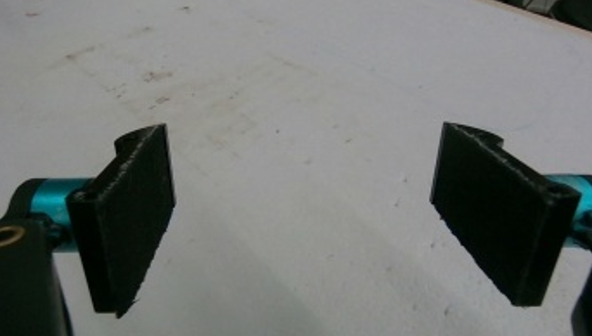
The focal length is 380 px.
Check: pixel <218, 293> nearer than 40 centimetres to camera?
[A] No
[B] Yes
B

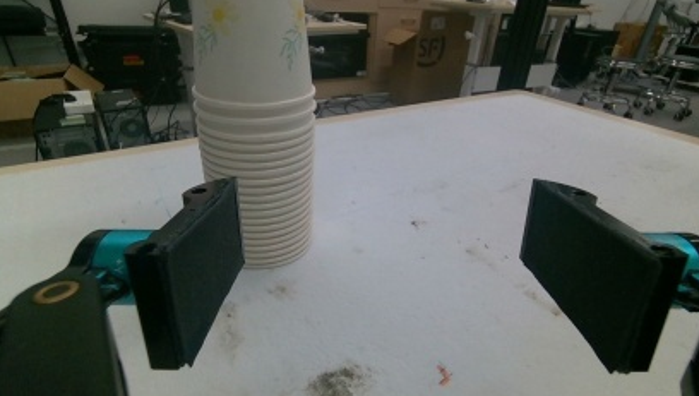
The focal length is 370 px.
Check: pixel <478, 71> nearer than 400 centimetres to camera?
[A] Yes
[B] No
A

